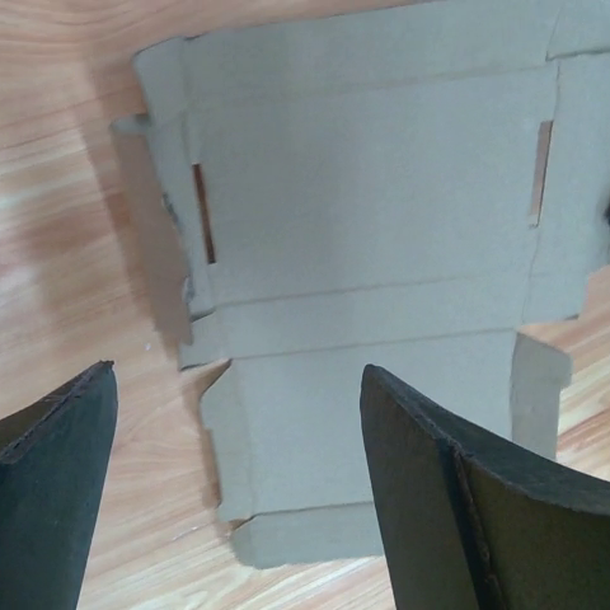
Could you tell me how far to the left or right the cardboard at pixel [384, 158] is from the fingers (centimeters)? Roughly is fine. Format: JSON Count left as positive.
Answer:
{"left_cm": -6}
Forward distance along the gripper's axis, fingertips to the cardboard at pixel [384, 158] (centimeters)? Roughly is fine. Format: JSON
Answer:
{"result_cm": 10}
